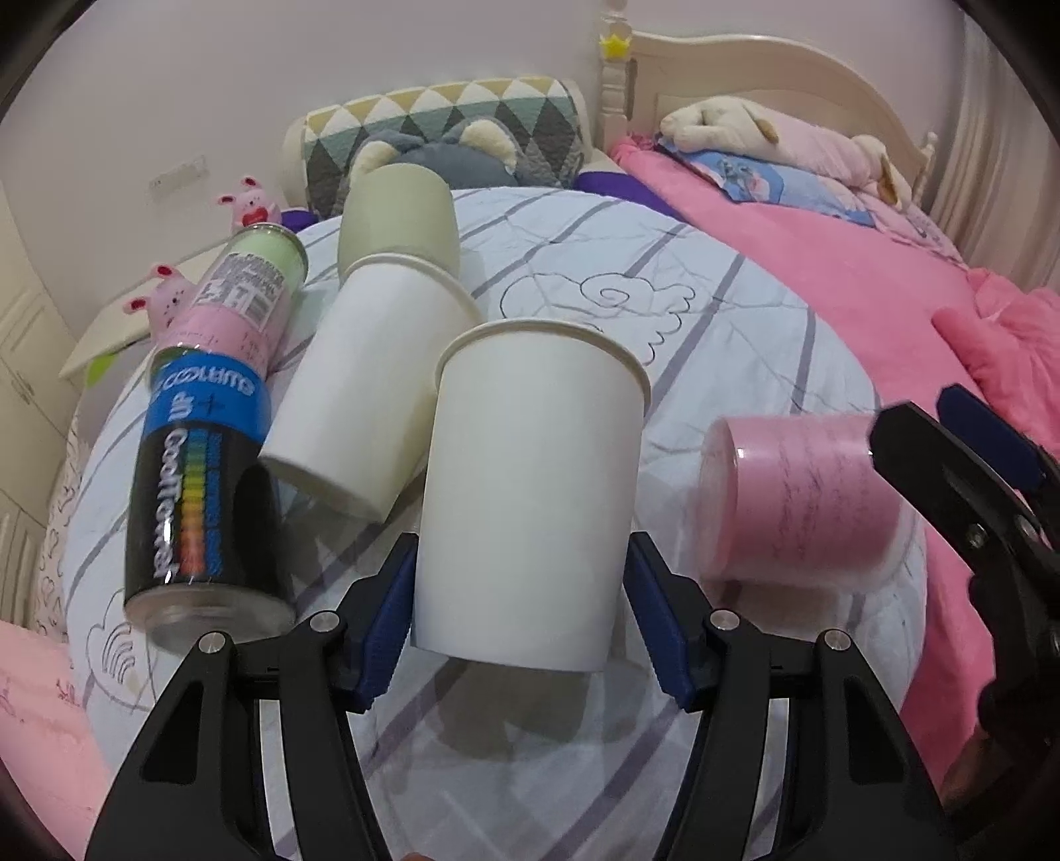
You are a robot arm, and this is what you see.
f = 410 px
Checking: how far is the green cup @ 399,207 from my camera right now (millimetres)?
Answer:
Approx. 192 millimetres.
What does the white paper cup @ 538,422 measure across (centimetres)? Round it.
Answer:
Approx. 5 centimetres.
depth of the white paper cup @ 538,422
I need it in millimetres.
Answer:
Approx. 94 millimetres.
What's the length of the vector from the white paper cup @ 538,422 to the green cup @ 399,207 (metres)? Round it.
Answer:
Approx. 0.17 metres.
